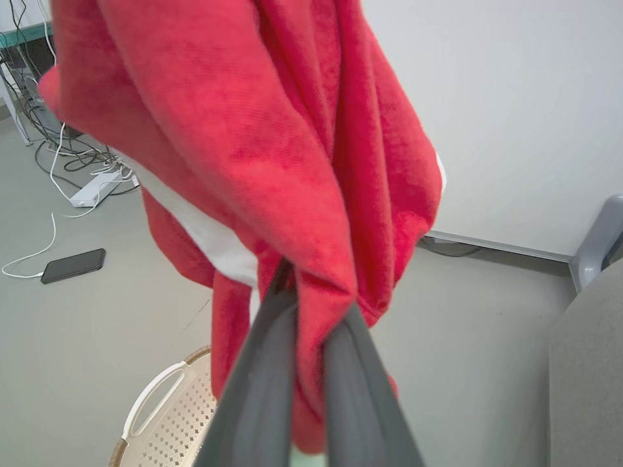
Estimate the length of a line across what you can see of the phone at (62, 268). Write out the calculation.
True span ≈ 19.5 cm
Edges: (34, 276), (105, 258)
Apparent span = sqrt((105 - 34)^2 + (276 - 258)^2) = 73 px
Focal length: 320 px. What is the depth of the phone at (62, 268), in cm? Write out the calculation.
Depth = focal length * true span / apparent span = 320 * 19.5 / 73 = 85.5 cm
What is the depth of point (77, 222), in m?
1.031
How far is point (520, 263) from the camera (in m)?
0.738
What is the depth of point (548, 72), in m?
0.467
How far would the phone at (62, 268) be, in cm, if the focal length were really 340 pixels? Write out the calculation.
Depth = focal length * true span / apparent span = 340 * 19.5 / 73 = 90.8 cm
